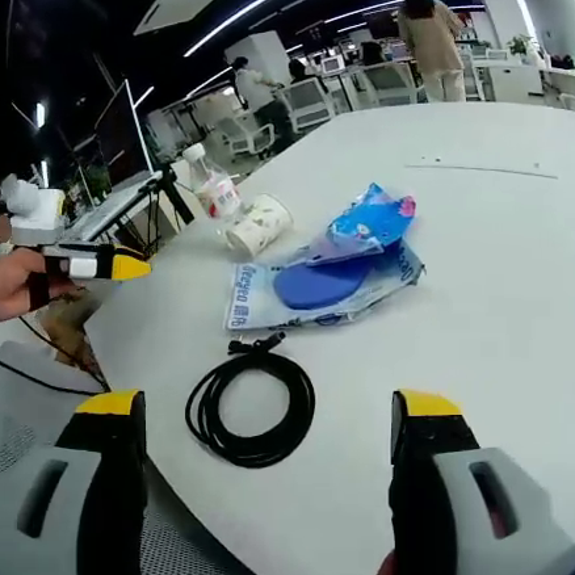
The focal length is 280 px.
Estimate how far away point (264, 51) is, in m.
3.85
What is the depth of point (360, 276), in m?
0.27
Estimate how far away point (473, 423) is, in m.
0.12
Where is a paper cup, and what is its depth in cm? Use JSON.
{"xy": [267, 218], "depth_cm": 38.1}
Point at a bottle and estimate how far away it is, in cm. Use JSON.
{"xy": [217, 193], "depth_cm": 38.9}
